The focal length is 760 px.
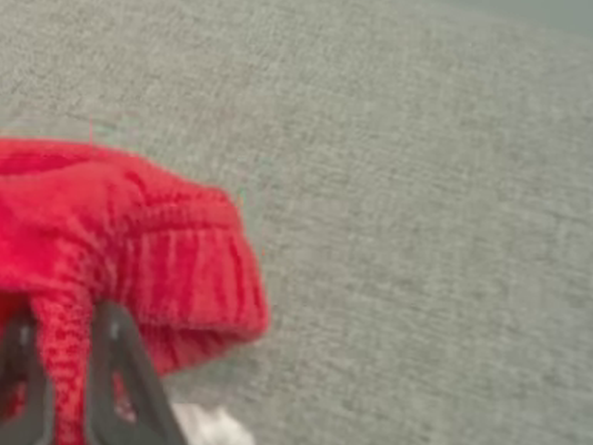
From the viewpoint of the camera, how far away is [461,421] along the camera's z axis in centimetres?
10.7

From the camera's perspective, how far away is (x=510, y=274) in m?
0.13

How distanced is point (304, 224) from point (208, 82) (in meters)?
0.04

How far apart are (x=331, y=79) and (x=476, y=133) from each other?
0.087 feet

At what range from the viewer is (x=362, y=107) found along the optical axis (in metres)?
0.15

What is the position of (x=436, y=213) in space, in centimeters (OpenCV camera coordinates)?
(2.1, -0.1, 13.3)

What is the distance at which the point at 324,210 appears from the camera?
127 millimetres

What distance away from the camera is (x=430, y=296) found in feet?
0.39

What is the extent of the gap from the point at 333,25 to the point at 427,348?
0.255ft

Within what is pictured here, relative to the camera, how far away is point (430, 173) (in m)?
0.14

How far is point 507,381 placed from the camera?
0.11 m

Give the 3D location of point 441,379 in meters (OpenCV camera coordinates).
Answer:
(0.018, 0.021, 0.111)

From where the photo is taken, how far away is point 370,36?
16.6 cm

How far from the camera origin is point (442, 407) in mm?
108

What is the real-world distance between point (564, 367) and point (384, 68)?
6.7 cm

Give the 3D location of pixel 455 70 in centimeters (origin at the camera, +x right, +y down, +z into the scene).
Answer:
(2.9, -2.9, 16.3)
